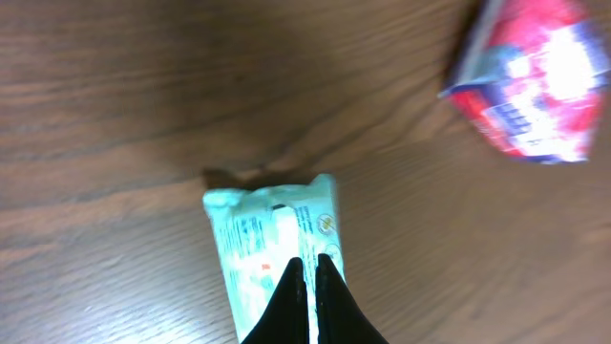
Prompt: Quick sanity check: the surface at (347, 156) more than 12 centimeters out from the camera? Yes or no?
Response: Yes.

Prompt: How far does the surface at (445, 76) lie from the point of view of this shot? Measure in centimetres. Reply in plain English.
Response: Depth: 28.4 centimeters.

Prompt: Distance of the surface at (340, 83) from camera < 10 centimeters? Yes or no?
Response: No.

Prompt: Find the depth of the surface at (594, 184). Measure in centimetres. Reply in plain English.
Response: I'd estimate 37.5 centimeters.

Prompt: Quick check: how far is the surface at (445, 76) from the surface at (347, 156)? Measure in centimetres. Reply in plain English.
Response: I get 13.0 centimeters.

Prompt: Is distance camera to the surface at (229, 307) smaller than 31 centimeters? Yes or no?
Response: Yes.

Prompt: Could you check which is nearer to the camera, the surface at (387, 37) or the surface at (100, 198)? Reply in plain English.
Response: Going with the surface at (100, 198).

